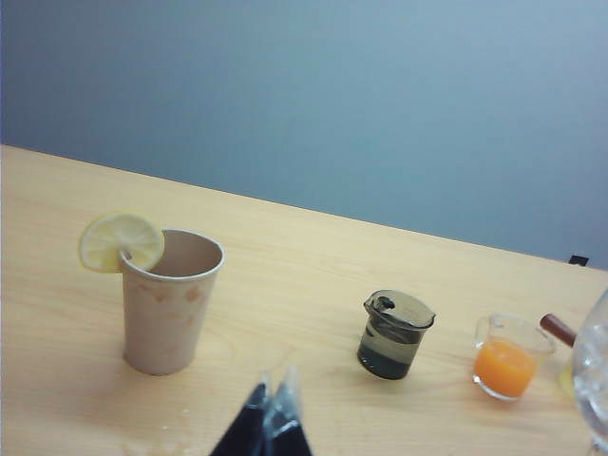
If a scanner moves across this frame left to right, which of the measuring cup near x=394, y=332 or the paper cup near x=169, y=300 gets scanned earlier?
The paper cup

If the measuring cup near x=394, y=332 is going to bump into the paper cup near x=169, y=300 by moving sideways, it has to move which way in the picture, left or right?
Left

